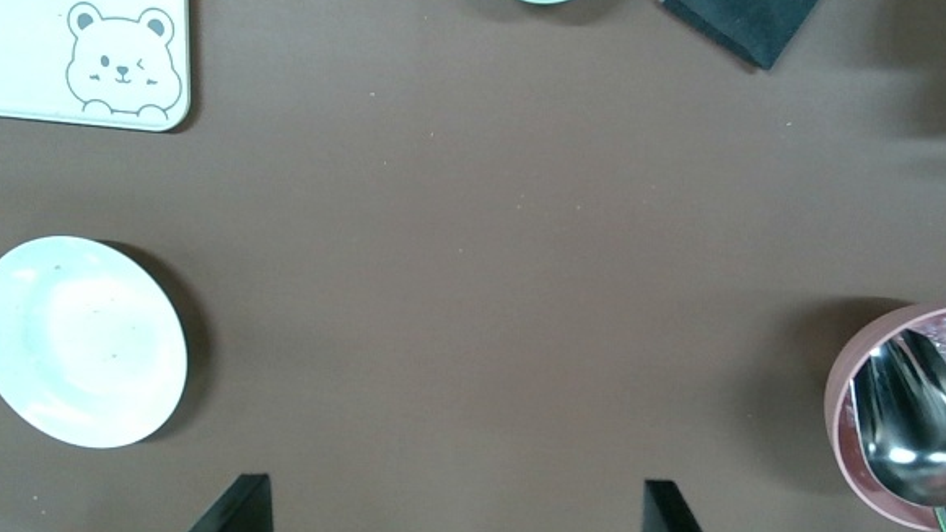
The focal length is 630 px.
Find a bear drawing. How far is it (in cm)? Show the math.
Location: (121, 67)
Opposite edges: (122, 112), (125, 18)
Size in pixels = √((125 − 122)² + (112 − 18)²) = 94 px
Real size ≈ 8.7 cm
Depth = focal length × real size ÷ size in pixels = 630 × 8.7 ÷ 94 = 58.3 cm
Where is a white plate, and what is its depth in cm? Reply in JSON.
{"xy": [82, 339], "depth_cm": 65.5}
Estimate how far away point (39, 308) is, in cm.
64.6
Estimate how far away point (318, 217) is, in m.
0.610
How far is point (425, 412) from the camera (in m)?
0.645
